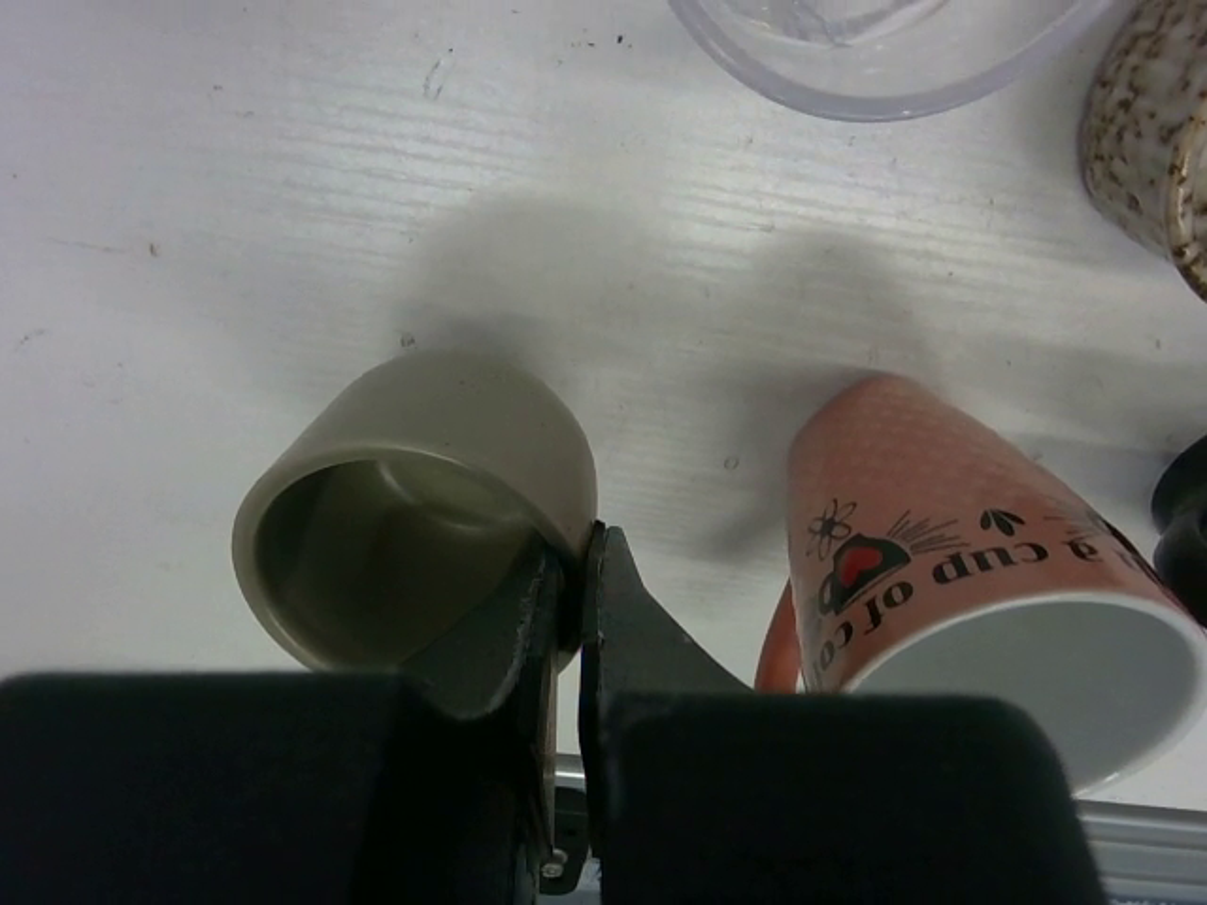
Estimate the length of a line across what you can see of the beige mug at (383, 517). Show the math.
Actual span ≈ 7.1 cm
Edges: (247, 598), (567, 410)
Span in pixels = √((567 - 247)² + (598 - 410)²) = 371 px
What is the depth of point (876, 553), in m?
0.136
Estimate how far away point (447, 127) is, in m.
0.156
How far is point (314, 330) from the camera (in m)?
0.183
